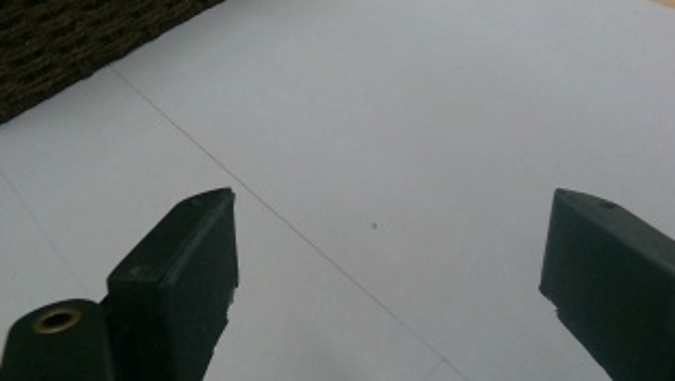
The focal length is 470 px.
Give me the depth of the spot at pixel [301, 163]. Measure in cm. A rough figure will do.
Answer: I'd estimate 26 centimetres.
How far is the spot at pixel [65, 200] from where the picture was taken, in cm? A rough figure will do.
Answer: It's roughly 26 centimetres from the lens.
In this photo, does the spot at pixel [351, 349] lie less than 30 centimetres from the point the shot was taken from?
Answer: Yes
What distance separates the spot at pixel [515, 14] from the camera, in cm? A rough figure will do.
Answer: 33 centimetres from the camera.
